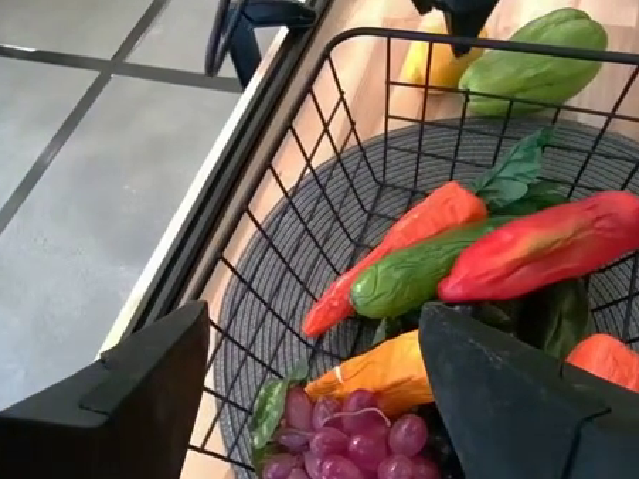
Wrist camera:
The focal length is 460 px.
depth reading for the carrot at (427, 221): 12.0 in
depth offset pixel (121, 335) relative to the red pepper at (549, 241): 2.8 in
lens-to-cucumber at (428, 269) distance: 10.4 in
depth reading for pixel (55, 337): 50.3 in
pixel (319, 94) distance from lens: 17.1 in
